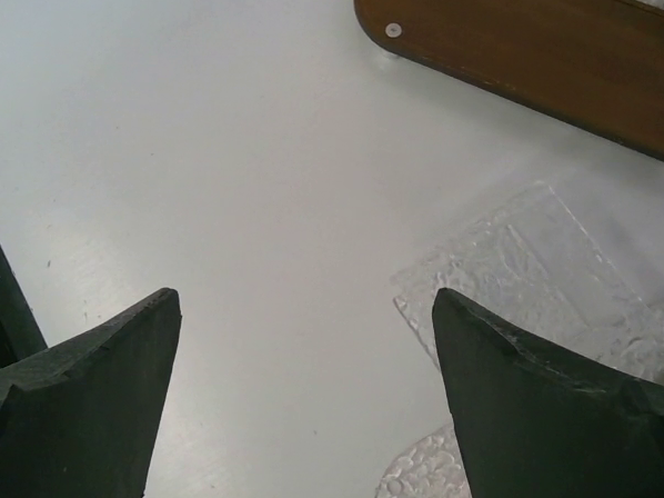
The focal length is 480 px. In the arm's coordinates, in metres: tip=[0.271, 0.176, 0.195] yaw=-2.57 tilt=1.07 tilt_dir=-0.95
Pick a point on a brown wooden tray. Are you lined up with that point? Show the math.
Brown wooden tray: pixel (624, 69)
Spot straight below the gripper: (337, 314)
Gap right in the image ≈ 0.200 m
Gap up in the image ≈ 0.163 m
Image right, in the arm's axes = (cos(yaw), sin(yaw)) = (cos(-2.57), sin(-2.57)) = (-0.841, -0.541)
Image up, in the arm's axes = (-sin(yaw), cos(yaw)) = (0.541, -0.841)
Move = gap right × image right + gap up × image up = 0.200 × (-0.841, -0.541) + 0.163 × (0.541, -0.841) = (-0.080, -0.245) m
New position = tip + move = (0.271, 0.176) + (-0.080, -0.245) = (0.191, -0.069) m
Distance to move = √((-0.080)² + (-0.245)²) = 0.258 m
Lined up (within 0.02 m)? 0.258 ≥ 0.02, so no
